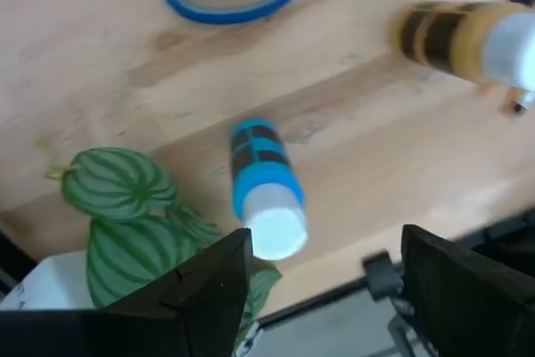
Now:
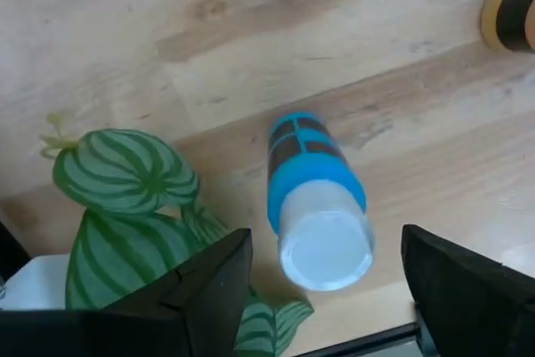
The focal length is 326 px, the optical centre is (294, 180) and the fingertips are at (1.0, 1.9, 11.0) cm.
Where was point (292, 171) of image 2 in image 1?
[249, 176]
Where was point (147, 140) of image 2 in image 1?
[130, 156]
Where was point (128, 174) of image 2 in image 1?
[121, 188]
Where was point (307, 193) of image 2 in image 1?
[260, 194]
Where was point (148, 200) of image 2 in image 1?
[140, 207]
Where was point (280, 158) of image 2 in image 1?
[239, 165]
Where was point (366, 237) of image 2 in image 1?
[301, 222]
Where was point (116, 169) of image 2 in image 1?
[111, 184]
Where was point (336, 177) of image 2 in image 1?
[281, 179]
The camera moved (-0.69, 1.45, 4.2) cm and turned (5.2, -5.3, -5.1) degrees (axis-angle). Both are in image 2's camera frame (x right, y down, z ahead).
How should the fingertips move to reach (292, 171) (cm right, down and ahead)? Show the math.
Match in image 1: (249, 176)
Lens distortion: small
Without the rotation = (249, 176) rotated by (-5.2, 5.3, 5.1) degrees = (279, 203)
Parallax in y = 203 − 171 = 32 px
Pixels from centre = 203 − 180 = 23 px
Depth = (focal length × move down − pixels from centre × move ahead) ÷ parallax = (326 × 1.45 − 23 × 4.2) ÷ 32 = (472.7 − 96.6) ÷ 32 = 376.1 ÷ 32 = 11.8 cm
Right of the camera = (x − centre x) × depth ÷ focal length = (292 − 294) × 11.8 ÷ 326 = -0.1 cm
Down from the camera = (y − centre y) × depth ÷ focal length = (171 − 180) × 11.8 ÷ 326 = -0.3 cm
From the fingertips = (right, down, depth) − fingertips = (-0.1, -0.3, 11.8) − (1.0, 1.9, 11.0) = (-1.1, -2.2, 0.8) cm
Between the fingers? no
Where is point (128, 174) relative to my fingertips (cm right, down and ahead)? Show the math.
Match in image 1: (121, 188)
Lens distortion: small
Without the rotation = (121, 188) rotated by (-5.2, 5.3, 5.1) degrees = (156, 203)
Parallax in y = 203 − 174 = 29 px
Pixels from centre = 203 − 180 = 23 px
Depth = (focal length × move down − pixels from centre × move ahead) ÷ parallax = (326 × 1.45 − 23 × 4.2) ÷ 29 = (472.7 − 96.6) ÷ 29 = 376.1 ÷ 29 = 13.0 cm
Right of the camera = (x − centre x) × depth ÷ focal length = (128 − 294) × 13.0 ÷ 326 = -6.6 cm
Down from the camera = (y − centre y) × depth ÷ focal length = (174 − 180) × 13.0 ÷ 326 = -0.2 cm
From the fingertips = (right, down, depth) − fingertips = (-6.6, -0.2, 13.0) − (1.0, 1.9, 11.0) = (-7.6, -2.1, 2.0) cm
Between the fingers? no
